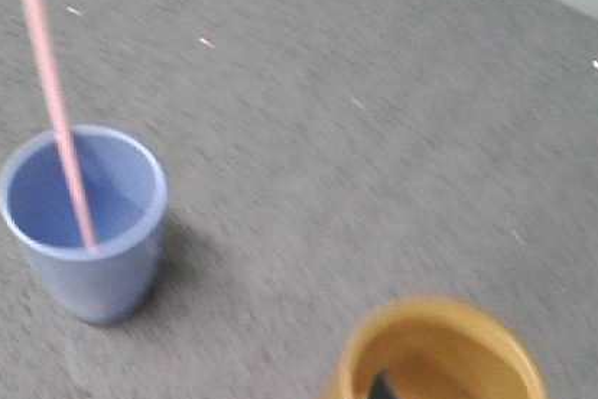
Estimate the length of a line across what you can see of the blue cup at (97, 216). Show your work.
True span ≈ 7.6 cm
Endpoints: (27, 257), (164, 179)
Apparent span = √((164 − 27)² + (257 − 179)²) = 158 px
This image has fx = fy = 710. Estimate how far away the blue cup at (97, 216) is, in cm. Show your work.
Distance = focal length × true span / apparent span = 710 × 7.6 / 158 = 34.2 cm
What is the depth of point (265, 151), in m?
0.501
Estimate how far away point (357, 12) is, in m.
0.577
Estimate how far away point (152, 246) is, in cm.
36.6
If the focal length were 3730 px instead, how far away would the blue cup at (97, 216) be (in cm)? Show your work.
Distance = focal length × true span / apparent span = 3730 × 7.6 / 158 = 179.4 cm
